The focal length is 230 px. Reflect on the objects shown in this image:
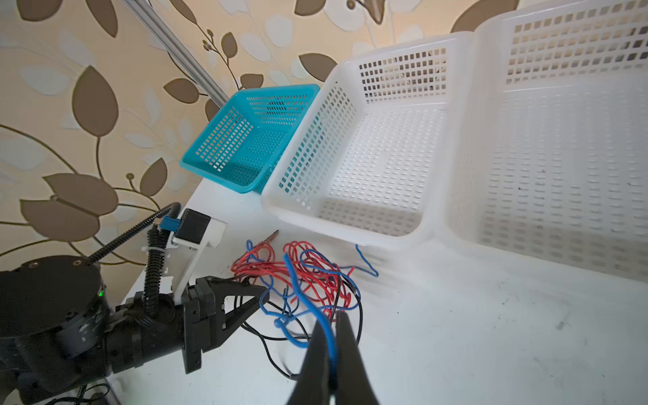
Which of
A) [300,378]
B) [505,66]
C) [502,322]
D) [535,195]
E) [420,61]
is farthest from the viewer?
[420,61]

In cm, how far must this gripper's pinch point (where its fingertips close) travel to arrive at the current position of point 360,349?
23.9

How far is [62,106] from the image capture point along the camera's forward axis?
509 mm

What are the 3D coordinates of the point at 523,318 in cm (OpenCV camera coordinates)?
(20.2, 12.0, 23.9)

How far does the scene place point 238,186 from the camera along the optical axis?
1.338ft

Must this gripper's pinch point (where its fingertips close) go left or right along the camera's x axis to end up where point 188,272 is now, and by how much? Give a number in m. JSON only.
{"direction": "left", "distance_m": 0.156}

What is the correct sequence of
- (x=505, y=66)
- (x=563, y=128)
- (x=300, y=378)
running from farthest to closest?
(x=505, y=66), (x=563, y=128), (x=300, y=378)

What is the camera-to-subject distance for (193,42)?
0.64 metres

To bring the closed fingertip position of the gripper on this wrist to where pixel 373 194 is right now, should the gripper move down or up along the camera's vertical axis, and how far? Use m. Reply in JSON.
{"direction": "up", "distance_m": 0.055}

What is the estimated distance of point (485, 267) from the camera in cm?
27.6

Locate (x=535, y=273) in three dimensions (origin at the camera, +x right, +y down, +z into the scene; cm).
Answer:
(15.4, 5.4, 17.1)

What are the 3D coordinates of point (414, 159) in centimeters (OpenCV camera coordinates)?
(14.3, -6.1, 39.3)

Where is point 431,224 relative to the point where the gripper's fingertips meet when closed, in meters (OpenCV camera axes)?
(0.098, -0.025, 0.127)

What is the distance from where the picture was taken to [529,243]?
0.864 ft

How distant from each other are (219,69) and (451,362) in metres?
0.85

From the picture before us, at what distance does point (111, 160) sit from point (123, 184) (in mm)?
61

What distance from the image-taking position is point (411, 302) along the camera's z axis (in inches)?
11.48

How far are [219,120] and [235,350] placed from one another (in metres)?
0.54

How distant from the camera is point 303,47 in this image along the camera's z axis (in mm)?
532

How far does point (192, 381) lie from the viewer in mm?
374

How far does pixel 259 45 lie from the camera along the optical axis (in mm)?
572

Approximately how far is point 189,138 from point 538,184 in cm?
86.8

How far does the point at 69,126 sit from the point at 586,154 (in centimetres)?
95.9

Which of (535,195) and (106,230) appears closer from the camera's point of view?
(535,195)

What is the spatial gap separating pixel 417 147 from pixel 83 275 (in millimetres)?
435

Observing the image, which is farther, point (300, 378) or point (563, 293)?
point (563, 293)

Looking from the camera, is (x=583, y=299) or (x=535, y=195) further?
(x=535, y=195)
